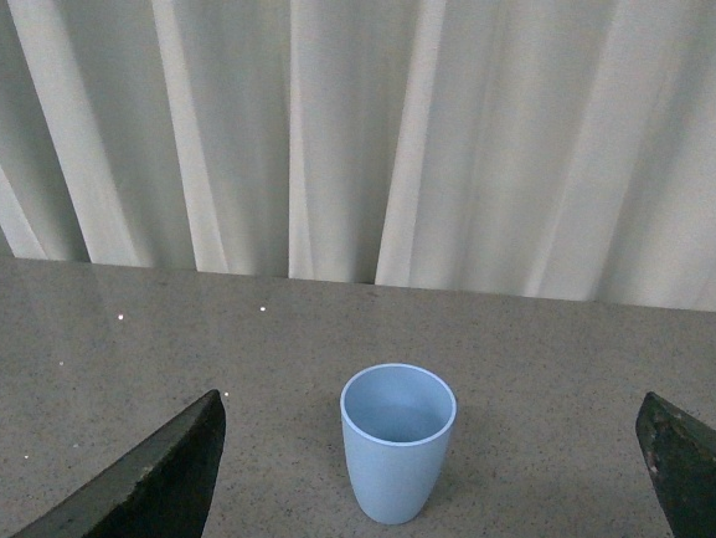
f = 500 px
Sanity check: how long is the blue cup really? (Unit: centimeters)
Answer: Somewhere around 11.7cm.
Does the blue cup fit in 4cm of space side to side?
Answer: no
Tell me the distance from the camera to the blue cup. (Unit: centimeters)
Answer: Around 38.5cm.
